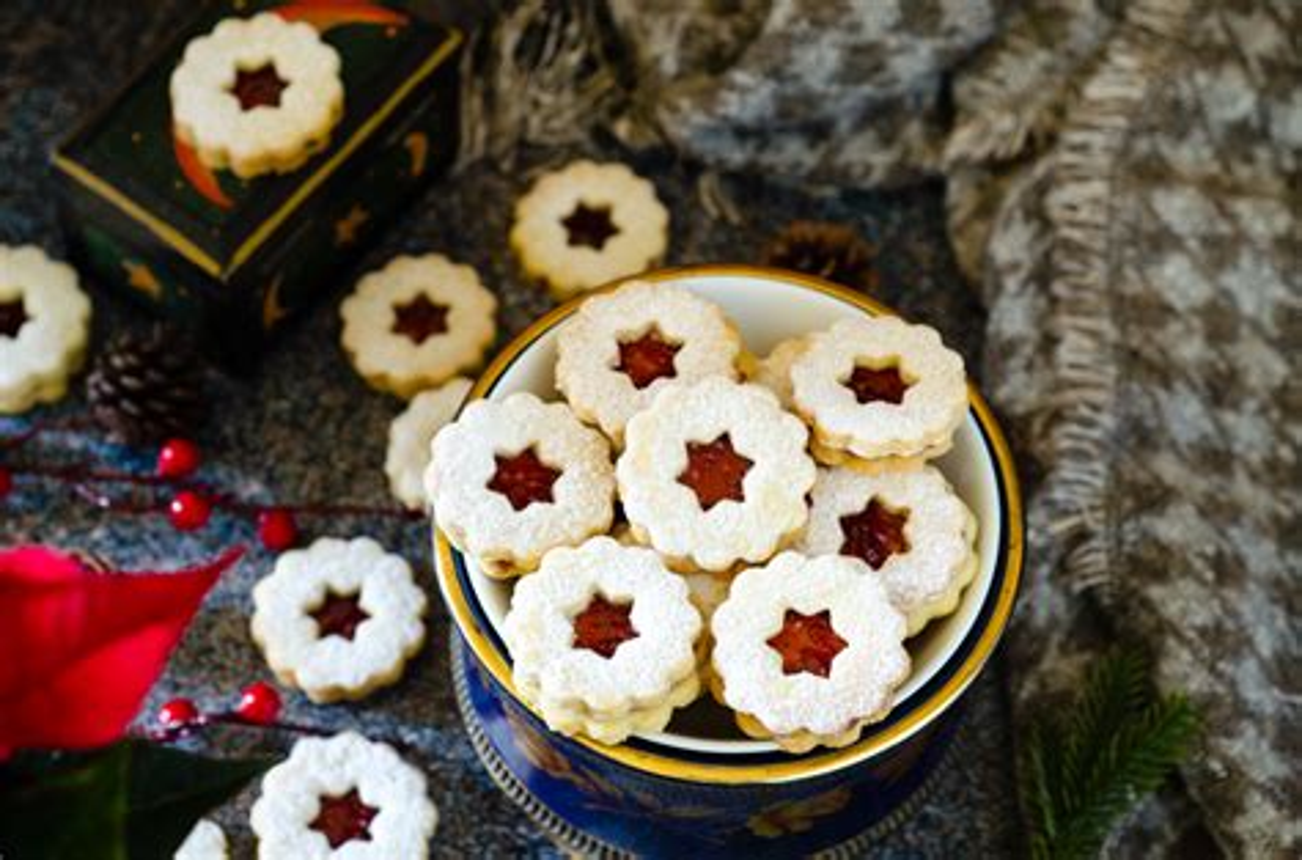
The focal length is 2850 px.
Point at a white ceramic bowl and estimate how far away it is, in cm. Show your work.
Position in the image: (764, 328)
Edge pixels: (539, 322), (1012, 586)
Size in the image = sqrt((1012 - 539)^2 + (586 - 322)^2) = 542 px
Actual size: about 15.4 cm
Distance = focal length * actual size / size in the image = 2850 * 15.4 / 542 = 81.0 cm
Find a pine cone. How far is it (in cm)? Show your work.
Position in the image: (146, 388)
Edge pixels: (92, 402), (201, 375)
Size in the image = sqrt((201 - 92)^2 + (402 - 375)^2) = 112 px
Actual size: about 3.6 cm
Distance = focal length * actual size / size in the image = 2850 * 3.6 / 112 = 91.6 cm
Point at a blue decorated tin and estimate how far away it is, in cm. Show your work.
Position in the image: (704, 745)
Edge pixels: (583, 850), (973, 394)
Size in the image = sqrt((973 - 583)^2 + (850 - 394)^2) = 600 px
Actual size: about 16.3 cm
Distance = focal length * actual size / size in the image = 2850 * 16.3 / 600 = 77.4 cm
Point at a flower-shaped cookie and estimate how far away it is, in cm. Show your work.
Position in the image: (605, 641)
Edge pixels: (553, 550), (652, 729)
Size in the image = sqrt((652 - 553)^2 + (729 - 550)^2) = 205 px
Actual size: about 5.3 cm
Distance = focal length * actual size / size in the image = 2850 * 5.3 / 205 = 73.7 cm
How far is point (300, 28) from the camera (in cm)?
90.5
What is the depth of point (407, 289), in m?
0.94
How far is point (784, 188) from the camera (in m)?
0.98
